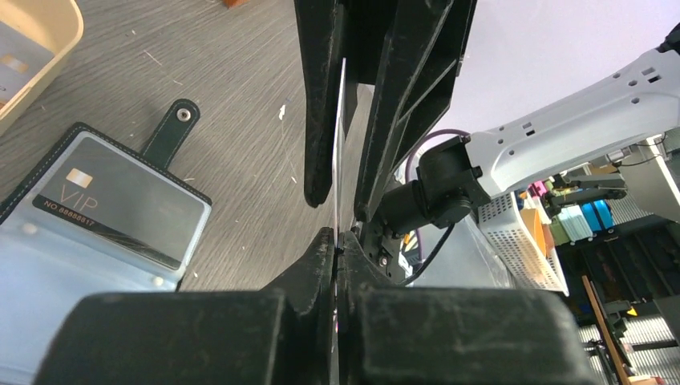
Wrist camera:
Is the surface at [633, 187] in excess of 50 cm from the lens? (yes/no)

yes

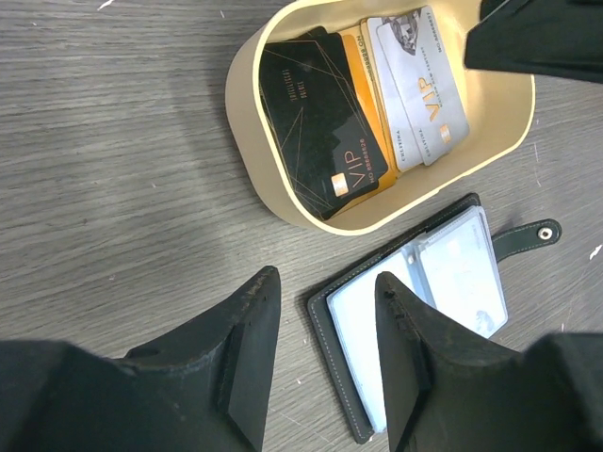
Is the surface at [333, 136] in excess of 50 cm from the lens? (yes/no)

no

